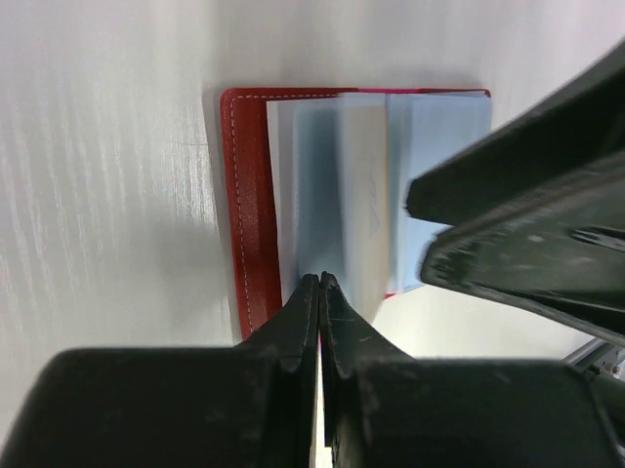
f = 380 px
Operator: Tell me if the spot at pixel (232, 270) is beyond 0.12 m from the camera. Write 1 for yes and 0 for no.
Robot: 1
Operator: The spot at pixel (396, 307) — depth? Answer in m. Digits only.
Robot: 0.210
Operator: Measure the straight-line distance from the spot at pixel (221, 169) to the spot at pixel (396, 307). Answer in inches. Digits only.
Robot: 5.0
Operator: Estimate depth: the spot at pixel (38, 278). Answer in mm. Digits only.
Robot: 110
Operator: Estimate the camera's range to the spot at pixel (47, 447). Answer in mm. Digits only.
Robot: 29
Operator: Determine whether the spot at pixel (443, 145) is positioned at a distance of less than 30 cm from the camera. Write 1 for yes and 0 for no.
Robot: 1
